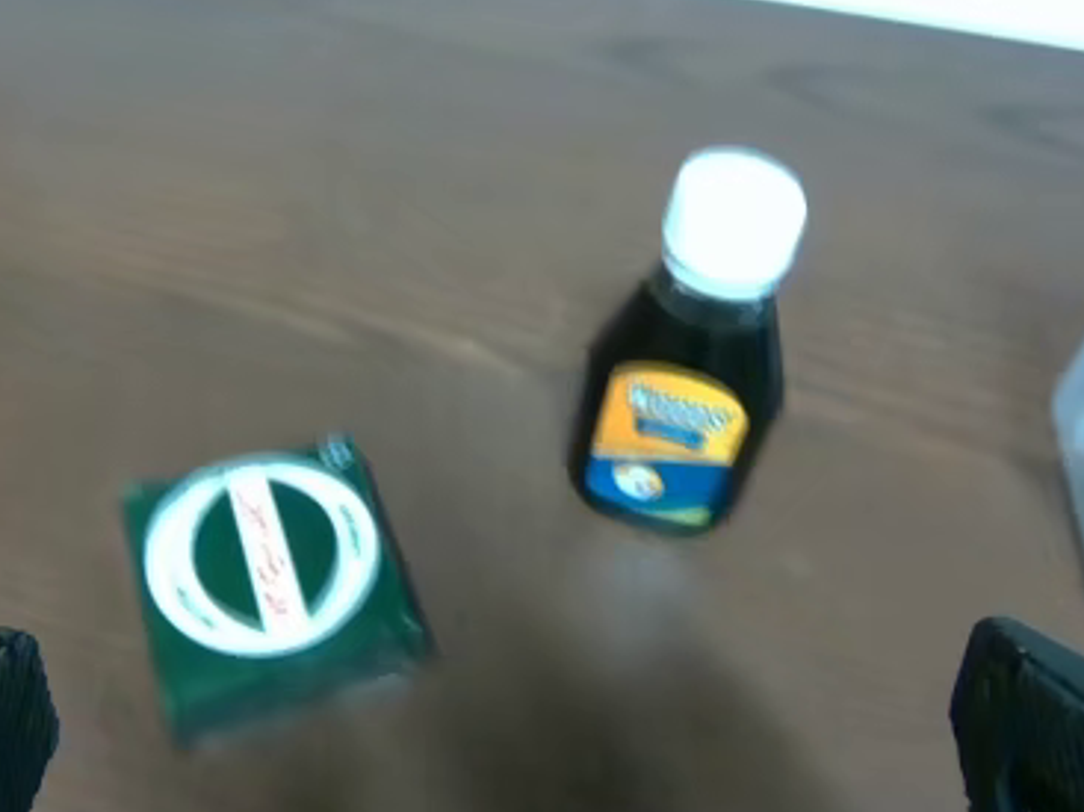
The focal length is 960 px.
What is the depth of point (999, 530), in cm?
29.5
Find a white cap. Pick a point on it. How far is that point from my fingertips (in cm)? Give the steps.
Where the fingertips would meet: pixel (469, 678), depth ≈ 9.5 cm
White cap: pixel (739, 202), depth ≈ 22.0 cm
Forward = object depth − fingertip depth = 22.0 − 9.5 = 12.5 cm
Right of the fingertips ≈ 6.1 cm
Down from the fingertips ≈ -6.5 cm
Distance = √(forward² + right² + down²) = √(12.5² + 6.1² + (-6.5)²) = 15.4 cm
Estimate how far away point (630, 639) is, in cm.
25.9
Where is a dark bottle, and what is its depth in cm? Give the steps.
Location: (680, 406)
Opposite edges: (624, 306), (784, 382)
Span in pixels = √((784 − 624)² + (382 − 306)²) = 177 px
True span ≈ 4.7 cm
Distance = focal length × true span ÷ span in pixels = 960 × 4.7 ÷ 177 = 25.5 cm
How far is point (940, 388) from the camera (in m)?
0.339
